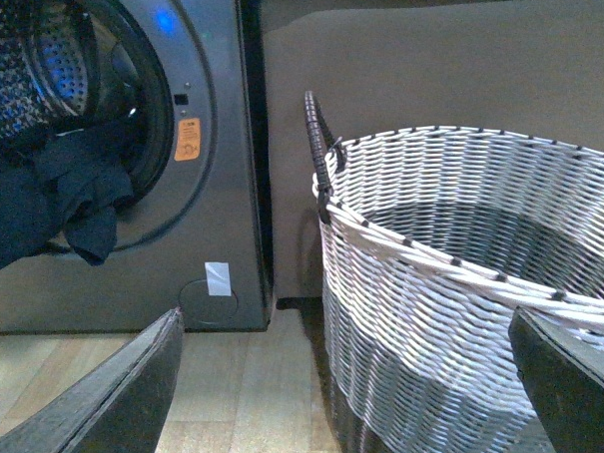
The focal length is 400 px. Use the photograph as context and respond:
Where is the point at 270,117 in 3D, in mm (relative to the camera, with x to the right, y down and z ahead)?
(-41, -140, 511)

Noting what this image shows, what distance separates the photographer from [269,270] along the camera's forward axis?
2.137 ft

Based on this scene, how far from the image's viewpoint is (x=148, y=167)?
55.4cm

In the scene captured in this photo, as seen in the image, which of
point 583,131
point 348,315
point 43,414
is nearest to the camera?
point 43,414

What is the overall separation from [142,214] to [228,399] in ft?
1.145

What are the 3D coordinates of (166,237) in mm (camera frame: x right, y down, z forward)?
(-203, 17, 595)

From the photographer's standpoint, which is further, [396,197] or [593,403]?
[396,197]

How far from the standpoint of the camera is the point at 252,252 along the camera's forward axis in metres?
0.606

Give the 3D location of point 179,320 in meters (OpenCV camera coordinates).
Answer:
(-0.030, 0.023, 0.098)

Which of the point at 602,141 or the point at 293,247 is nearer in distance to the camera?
the point at 602,141

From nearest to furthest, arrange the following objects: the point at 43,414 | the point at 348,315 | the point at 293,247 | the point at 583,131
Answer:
the point at 43,414, the point at 348,315, the point at 583,131, the point at 293,247

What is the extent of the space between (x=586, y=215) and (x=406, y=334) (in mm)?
336

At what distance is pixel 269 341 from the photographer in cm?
73.4

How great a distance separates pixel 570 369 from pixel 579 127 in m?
0.496

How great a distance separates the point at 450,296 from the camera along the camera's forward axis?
0.271 metres

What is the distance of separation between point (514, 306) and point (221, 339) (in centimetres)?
60.9

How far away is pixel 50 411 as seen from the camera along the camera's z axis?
65mm

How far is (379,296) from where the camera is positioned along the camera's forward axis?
323mm

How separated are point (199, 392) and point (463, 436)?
0.489 m

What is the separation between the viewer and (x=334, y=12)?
41.8 centimetres

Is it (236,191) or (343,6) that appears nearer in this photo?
(343,6)

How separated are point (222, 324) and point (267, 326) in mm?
69

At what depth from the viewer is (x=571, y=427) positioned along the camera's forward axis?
0.251 ft
